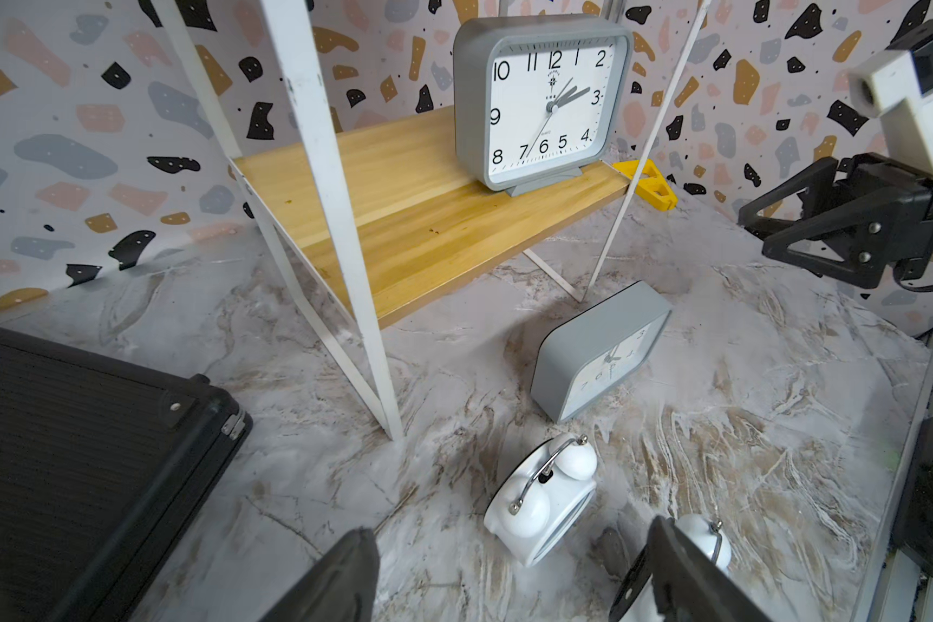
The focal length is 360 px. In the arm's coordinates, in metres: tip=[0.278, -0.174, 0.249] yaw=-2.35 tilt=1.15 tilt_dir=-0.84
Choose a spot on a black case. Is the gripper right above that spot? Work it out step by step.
Black case: at (113, 461)
Where the gripper would land: (468, 614)
Offset right in the image ≈ -0.248 m
Offset up in the image ≈ 0.072 m
Image right, in the arm's axes = (cos(yaw), sin(yaw)) = (cos(-2.35), sin(-2.35)) = (-0.703, -0.711)
Image up, in the arm's axes = (-sin(yaw), cos(yaw)) = (0.711, -0.703)
Move = offset right × image right + offset up × image up = -0.248 × (-0.703, -0.711) + 0.072 × (0.711, -0.703) = (0.226, 0.126) m
New position = tip + move = (0.278, -0.174) + (0.226, 0.126) = (0.504, -0.048) m
Length of the move = √(0.226² + 0.126²) = 0.259 m
Lined up (within 0.02 m)? 0.259 ≥ 0.02, so no
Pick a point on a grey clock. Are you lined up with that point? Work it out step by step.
Grey clock: at (539, 69)
Where the gripper would land: (468, 614)
Offset right in the image ≈ 0.015 m
Offset up in the image ≈ 0.279 m
Image right, in the arm's axes = (cos(yaw), sin(yaw)) = (cos(-2.35), sin(-2.35)) = (-0.703, -0.711)
Image up, in the arm's axes = (-sin(yaw), cos(yaw)) = (0.711, -0.703)
Move = offset right × image right + offset up × image up = 0.015 × (-0.703, -0.711) + 0.279 × (0.711, -0.703) = (0.188, -0.207) m
New position = tip + move = (0.278, -0.174) + (0.188, -0.207) = (0.466, -0.381) m
Length of the move = √(0.188² + (-0.207)²) = 0.280 m
Lined up (within 0.02 m)? 0.280 ≥ 0.02, so no
